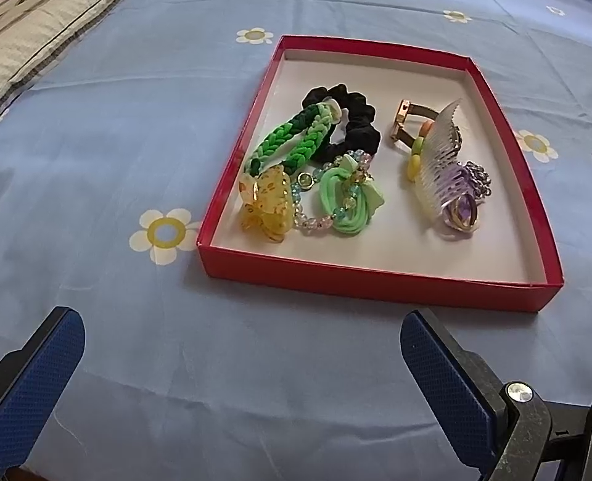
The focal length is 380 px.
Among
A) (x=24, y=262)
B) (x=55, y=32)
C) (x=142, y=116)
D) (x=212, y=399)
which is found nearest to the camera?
(x=212, y=399)

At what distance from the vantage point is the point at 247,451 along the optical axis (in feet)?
0.527

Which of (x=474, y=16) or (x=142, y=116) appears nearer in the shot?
(x=142, y=116)

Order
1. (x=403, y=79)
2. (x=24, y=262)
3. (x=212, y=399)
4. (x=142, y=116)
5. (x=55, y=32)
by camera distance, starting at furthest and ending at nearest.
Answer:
(x=55, y=32)
(x=403, y=79)
(x=142, y=116)
(x=24, y=262)
(x=212, y=399)

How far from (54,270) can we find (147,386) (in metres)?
0.104

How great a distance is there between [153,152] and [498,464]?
11.64 inches

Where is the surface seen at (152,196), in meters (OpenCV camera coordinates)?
(-0.100, -0.030, 0.252)

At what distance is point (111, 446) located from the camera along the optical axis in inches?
6.13

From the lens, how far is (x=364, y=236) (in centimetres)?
23.7

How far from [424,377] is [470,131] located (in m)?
0.275

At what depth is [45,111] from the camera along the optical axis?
1.081 ft

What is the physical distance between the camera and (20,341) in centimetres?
18.2

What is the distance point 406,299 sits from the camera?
20.2cm

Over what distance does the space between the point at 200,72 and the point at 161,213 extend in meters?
0.198

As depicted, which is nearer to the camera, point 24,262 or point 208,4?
point 24,262

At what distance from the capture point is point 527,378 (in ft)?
0.577

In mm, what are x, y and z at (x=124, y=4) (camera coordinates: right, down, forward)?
(-285, -405, 514)

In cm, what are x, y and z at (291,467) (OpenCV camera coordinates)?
(0.2, 10.7, 15.7)

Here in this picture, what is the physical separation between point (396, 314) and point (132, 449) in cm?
15.4

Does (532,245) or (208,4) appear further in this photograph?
(208,4)

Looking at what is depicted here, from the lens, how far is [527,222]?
230 mm

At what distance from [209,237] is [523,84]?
0.398 m

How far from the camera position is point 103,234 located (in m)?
0.230
